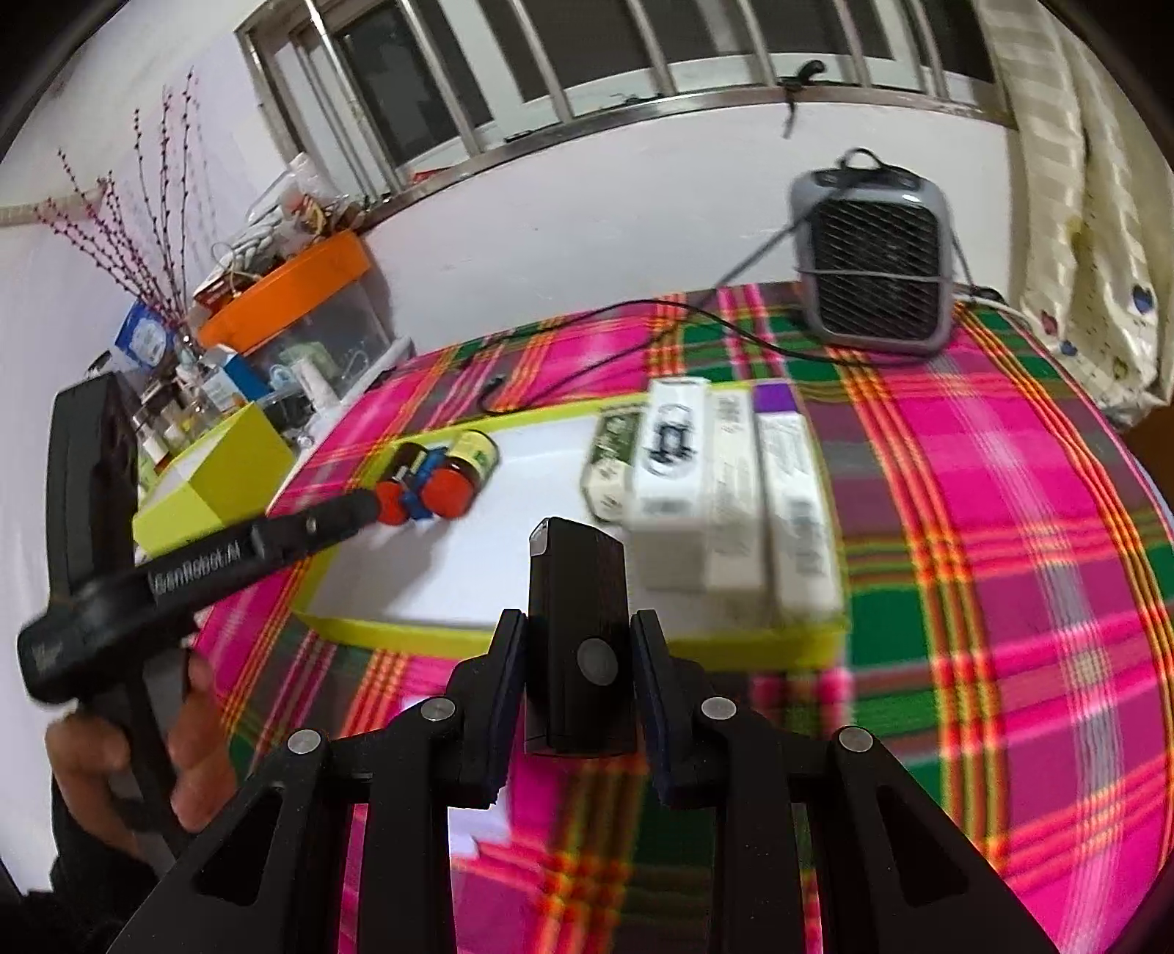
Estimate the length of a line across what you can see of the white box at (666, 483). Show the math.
Physical span ≈ 3.0 cm
Edge pixels: (632, 482), (705, 485)
Span in pixels = √((705 − 632)² + (485 − 482)²) = 73 px
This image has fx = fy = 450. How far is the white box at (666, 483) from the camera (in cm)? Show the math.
Depth = focal length × physical span ÷ span in pixels = 450 × 3.0 ÷ 73 = 18.5 cm
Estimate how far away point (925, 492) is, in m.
0.183
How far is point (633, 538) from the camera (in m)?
0.173
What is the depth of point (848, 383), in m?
0.258
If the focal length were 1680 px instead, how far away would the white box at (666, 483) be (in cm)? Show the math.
Depth = focal length × physical span ÷ span in pixels = 1680 × 3.0 ÷ 73 = 69.0 cm
